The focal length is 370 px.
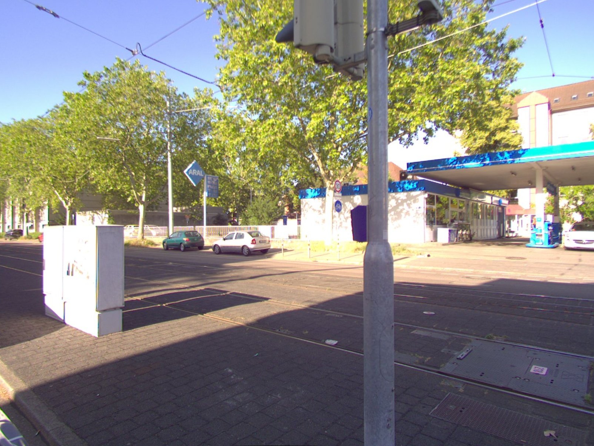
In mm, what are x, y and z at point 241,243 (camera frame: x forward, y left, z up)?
(21419, 3269, -1191)

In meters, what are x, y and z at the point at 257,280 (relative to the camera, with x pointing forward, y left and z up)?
(9.58, 1.02, -1.46)

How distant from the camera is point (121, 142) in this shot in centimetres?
2976

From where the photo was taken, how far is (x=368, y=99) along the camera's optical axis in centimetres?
191

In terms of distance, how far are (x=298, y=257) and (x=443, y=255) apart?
7.15 m

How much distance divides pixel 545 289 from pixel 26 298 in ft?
35.8

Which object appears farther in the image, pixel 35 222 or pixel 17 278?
pixel 35 222

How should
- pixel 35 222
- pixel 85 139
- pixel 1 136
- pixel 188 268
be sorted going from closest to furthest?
pixel 188 268 → pixel 85 139 → pixel 1 136 → pixel 35 222

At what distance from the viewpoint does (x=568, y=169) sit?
23000 millimetres

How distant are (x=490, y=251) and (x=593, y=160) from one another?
24.1ft

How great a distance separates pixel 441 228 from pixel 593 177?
40.2ft

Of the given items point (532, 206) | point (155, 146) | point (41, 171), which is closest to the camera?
point (155, 146)

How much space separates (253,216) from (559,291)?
84.8 feet

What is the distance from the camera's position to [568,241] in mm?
19770

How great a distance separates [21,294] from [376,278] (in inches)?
332

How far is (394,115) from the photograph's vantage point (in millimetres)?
1989

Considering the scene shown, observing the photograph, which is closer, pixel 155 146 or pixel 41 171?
pixel 155 146

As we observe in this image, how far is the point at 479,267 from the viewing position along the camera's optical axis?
47.0 ft

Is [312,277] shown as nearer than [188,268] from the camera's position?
Yes

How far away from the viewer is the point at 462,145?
53.2 metres

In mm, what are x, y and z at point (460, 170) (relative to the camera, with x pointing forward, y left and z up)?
(22857, -9844, 3073)

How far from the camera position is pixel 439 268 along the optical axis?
14.6 m

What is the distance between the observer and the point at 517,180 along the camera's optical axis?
2804 centimetres
